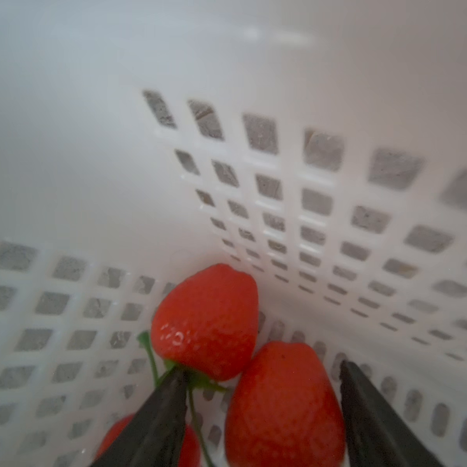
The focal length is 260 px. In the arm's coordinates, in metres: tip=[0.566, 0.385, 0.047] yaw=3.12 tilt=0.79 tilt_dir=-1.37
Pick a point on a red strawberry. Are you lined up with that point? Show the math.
Red strawberry: at (285, 419)
Spot straight below the gripper: (268, 378)
Offset right in the image: about 0.009 m
Offset up in the image: about -0.006 m
Image right, in the arm's axes = (cos(yaw), sin(yaw)) = (cos(3.12), sin(3.12)) = (-1.000, 0.022)
Image up, in the arm's axes = (-sin(yaw), cos(yaw)) = (-0.022, -1.000)
Move = offset right * image right + offset up * image up = 0.009 * (-1.000, 0.022) + (-0.006) * (-0.022, -1.000) = (-0.009, 0.006) m
Goal = tip + move = (0.566, 0.385) + (-0.009, 0.006) = (0.557, 0.391) m
Length of the move = sqrt((-0.009)^2 + 0.006^2) = 0.011 m
Lined up (within 0.02 m)? 0.011 < 0.02, so yes
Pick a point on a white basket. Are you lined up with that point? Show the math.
White basket: at (427, 154)
Spot straight below the gripper: (268, 378)
Offset right in the image: about 0.040 m
Offset up in the image: about 0.045 m
Image right, in the arm's axes = (cos(yaw), sin(yaw)) = (cos(3.12), sin(3.12)) = (-1.000, 0.022)
Image up, in the arm's axes = (-sin(yaw), cos(yaw)) = (-0.022, -1.000)
Move = offset right * image right + offset up * image up = 0.040 * (-1.000, 0.022) + 0.045 * (-0.022, -1.000) = (-0.041, -0.044) m
Goal = tip + move = (0.566, 0.385) + (-0.041, -0.044) = (0.525, 0.341) m
Length of the move = sqrt((-0.041)^2 + (-0.044)^2) = 0.060 m
Lined up (within 0.02 m)? 0.060 >= 0.02, so no
